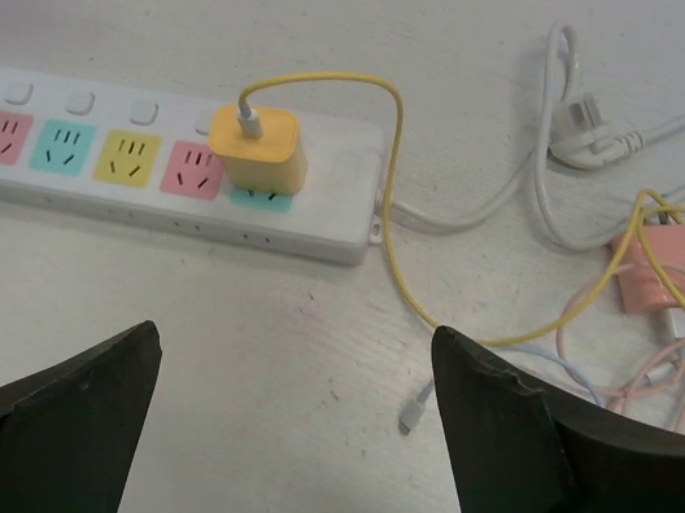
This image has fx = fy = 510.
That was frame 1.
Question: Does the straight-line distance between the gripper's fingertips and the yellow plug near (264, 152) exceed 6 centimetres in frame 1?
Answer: yes

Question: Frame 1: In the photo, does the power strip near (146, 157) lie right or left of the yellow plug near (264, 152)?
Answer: left

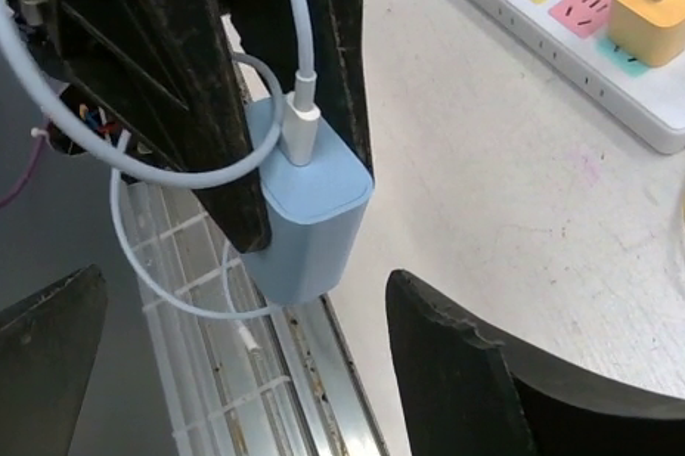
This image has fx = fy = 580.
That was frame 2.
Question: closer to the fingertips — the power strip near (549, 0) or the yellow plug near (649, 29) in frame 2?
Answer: the yellow plug

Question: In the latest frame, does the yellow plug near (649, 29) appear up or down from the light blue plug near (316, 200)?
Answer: up

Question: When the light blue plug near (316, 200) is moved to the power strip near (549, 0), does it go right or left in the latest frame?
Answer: right

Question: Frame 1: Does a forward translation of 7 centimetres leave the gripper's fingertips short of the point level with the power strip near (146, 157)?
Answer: yes

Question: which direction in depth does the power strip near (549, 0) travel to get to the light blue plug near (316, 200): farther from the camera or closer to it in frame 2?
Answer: closer

